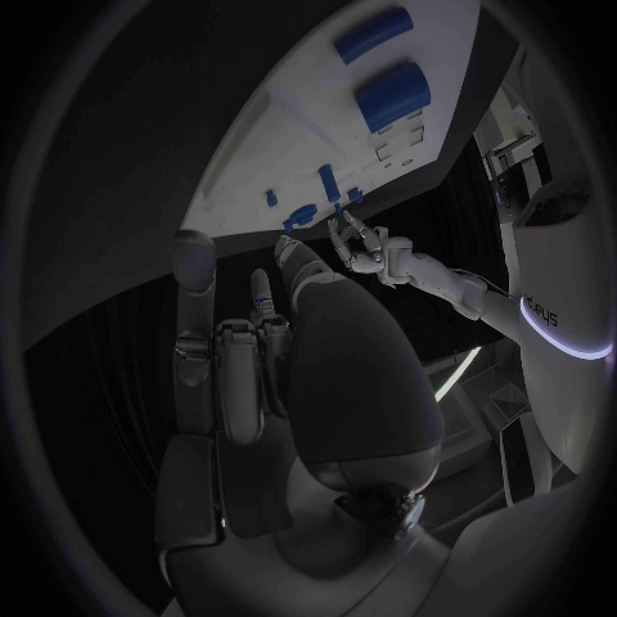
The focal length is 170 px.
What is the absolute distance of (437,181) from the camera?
1.637 feet

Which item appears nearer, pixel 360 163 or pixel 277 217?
pixel 360 163

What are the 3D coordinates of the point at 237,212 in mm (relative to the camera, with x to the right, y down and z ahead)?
(-98, -112, 228)

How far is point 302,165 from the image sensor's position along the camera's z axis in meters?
0.166

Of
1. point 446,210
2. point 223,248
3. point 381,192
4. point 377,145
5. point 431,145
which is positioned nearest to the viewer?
point 377,145

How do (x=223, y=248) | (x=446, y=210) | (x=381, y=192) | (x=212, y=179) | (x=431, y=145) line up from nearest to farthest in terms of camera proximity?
(x=212, y=179)
(x=431, y=145)
(x=223, y=248)
(x=381, y=192)
(x=446, y=210)

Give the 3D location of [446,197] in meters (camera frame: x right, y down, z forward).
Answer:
(1.175, -0.731, 1.028)

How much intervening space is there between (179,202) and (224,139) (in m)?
0.084

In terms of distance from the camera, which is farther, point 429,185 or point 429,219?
point 429,219

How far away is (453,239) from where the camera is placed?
111.4cm

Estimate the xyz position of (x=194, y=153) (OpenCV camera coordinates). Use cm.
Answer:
(-9.0, -10.2, 10.4)

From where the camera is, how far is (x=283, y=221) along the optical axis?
0.357 meters

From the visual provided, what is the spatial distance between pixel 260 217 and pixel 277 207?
1.38 inches

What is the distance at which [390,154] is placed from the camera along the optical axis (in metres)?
0.186

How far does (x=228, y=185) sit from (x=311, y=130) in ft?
0.284

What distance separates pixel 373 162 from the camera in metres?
0.233

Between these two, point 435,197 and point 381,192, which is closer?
point 381,192

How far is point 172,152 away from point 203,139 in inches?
1.00

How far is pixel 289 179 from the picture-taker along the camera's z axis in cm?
18.4

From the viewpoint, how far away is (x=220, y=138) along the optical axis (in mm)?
104

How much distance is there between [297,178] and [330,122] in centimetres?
7.0

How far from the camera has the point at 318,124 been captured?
12.8 centimetres

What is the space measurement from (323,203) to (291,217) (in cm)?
7.6
